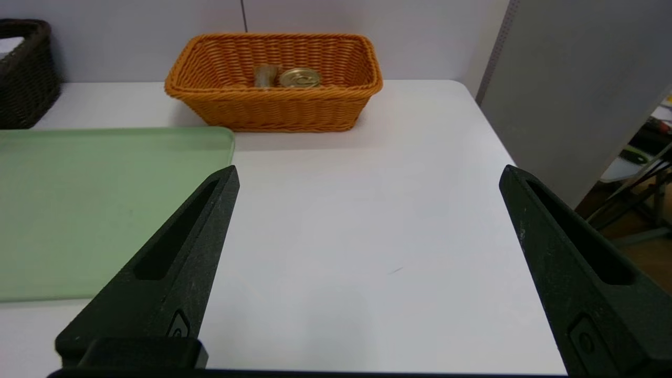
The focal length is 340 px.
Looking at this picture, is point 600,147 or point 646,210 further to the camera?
point 646,210

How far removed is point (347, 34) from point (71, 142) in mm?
446

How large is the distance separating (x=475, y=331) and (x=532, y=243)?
25.6 cm

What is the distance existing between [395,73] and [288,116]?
261mm

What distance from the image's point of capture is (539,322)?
323mm

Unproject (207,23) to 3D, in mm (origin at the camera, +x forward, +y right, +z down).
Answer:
(558, -217, -277)

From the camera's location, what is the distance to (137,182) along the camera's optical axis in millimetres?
430

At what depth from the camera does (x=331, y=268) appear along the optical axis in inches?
14.08

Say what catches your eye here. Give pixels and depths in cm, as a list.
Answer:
- grey partition (567, 79): 76.5 cm
- orange basket (273, 104): 45.9 cm

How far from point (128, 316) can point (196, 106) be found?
44.5 centimetres

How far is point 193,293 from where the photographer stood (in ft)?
0.27

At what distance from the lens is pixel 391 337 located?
31.0cm

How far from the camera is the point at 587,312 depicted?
0.242 feet

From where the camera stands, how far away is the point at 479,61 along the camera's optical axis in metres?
0.64

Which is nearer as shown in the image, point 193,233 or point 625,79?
point 193,233

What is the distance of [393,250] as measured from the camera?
37.5cm

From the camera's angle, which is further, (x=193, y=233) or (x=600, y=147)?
(x=600, y=147)

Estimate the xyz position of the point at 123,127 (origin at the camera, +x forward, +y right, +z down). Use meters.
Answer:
(0.514, -0.327, -0.097)
